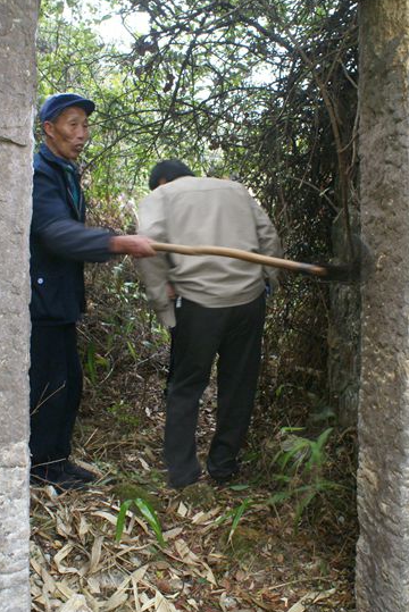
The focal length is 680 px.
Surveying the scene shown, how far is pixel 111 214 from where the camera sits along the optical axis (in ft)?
16.8

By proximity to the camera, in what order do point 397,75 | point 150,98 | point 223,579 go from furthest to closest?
point 150,98 > point 223,579 > point 397,75

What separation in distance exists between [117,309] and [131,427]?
0.91 metres

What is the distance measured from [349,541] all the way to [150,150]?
102 inches

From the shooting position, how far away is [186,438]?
144 inches

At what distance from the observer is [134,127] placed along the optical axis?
4.79 metres

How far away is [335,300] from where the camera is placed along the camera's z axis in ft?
12.3

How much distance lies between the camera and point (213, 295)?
353 cm

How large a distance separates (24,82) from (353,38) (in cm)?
184

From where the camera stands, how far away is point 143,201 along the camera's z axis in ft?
11.7

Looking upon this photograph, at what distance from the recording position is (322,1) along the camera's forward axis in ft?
11.6

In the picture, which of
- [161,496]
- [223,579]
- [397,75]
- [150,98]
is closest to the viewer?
[397,75]

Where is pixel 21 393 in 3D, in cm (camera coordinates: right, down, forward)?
(-54, 26, 202)

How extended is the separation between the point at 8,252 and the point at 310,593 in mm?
2010

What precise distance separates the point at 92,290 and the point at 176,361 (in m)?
1.31

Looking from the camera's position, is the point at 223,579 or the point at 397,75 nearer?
the point at 397,75

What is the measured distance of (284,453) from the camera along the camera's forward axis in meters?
3.57

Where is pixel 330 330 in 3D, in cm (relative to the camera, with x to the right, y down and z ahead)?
(69, 14, 377)

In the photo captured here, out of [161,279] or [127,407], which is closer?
[161,279]

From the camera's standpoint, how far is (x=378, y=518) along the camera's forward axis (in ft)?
8.63

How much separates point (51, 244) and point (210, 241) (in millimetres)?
889

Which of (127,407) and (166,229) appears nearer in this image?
(166,229)

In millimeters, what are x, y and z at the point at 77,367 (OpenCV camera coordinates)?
(-660, 319, 3573)
